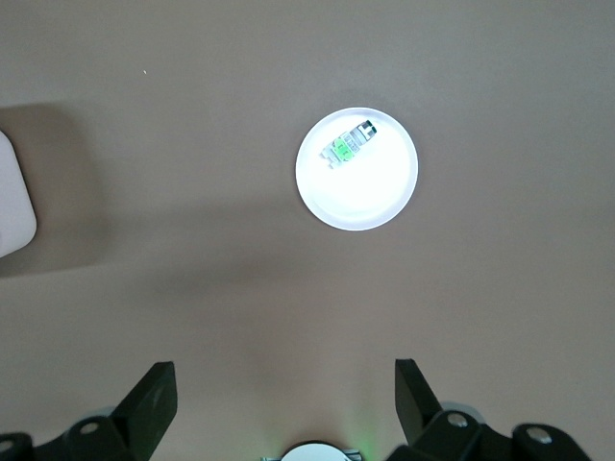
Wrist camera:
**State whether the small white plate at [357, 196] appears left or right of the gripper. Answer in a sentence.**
Horizontally, the small white plate at [357, 196] is offset from the gripper to the right.

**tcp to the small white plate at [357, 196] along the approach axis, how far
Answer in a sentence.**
Counting only the direction the gripper points, the small white plate at [357, 196] is ahead of the jaw tips by 0.43 m.

